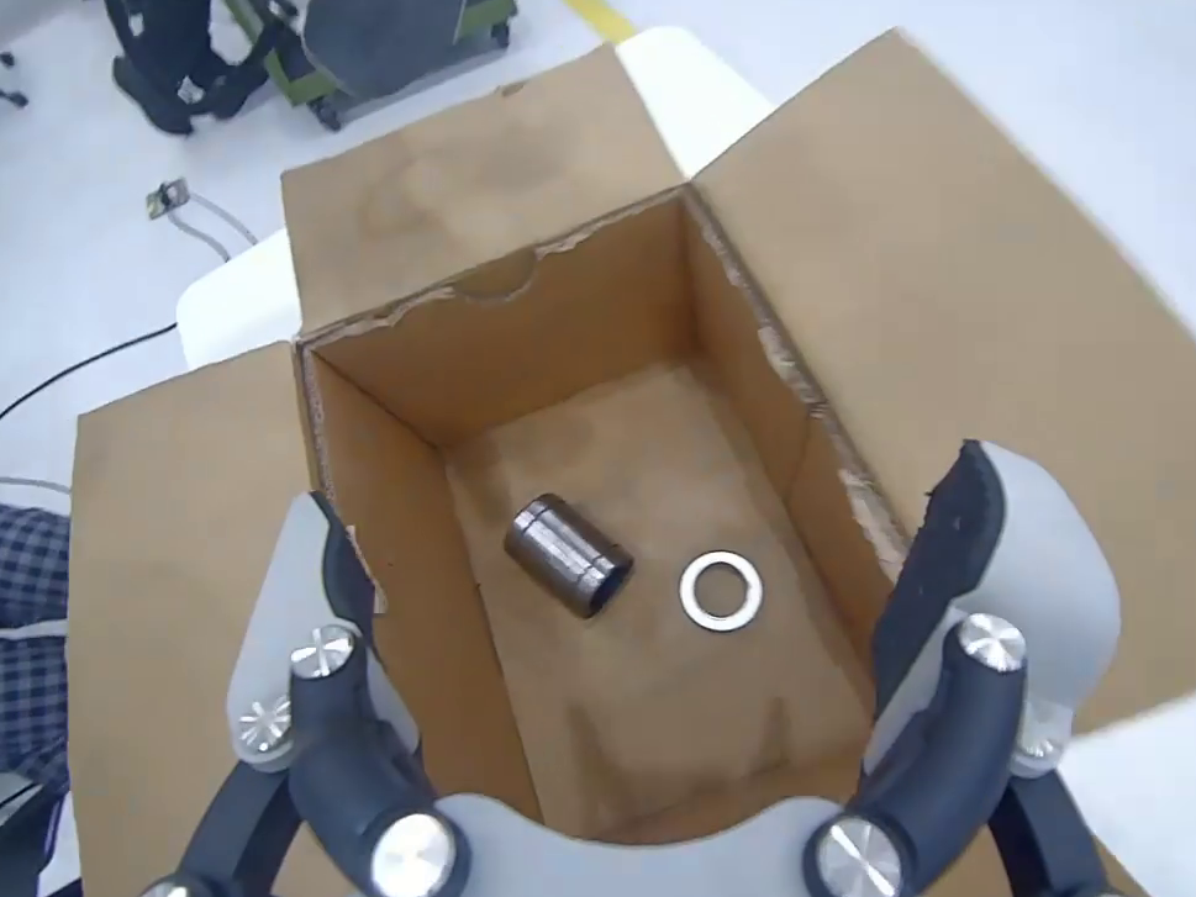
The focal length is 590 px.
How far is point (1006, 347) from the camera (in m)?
0.221
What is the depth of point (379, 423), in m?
0.356
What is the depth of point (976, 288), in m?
0.230
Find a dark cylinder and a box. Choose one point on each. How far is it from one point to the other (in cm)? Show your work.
Dark cylinder: at (567, 554), depth ≈ 35.6 cm
Box: at (384, 411), depth ≈ 37.1 cm
Difference across the image ≈ 14.6 cm
Depth difference = 37.1 - 35.6 = 1.5 cm
Distance = √(difference across the image² + depth difference²) = √(14.6² + 1.5²) = 14.7 cm
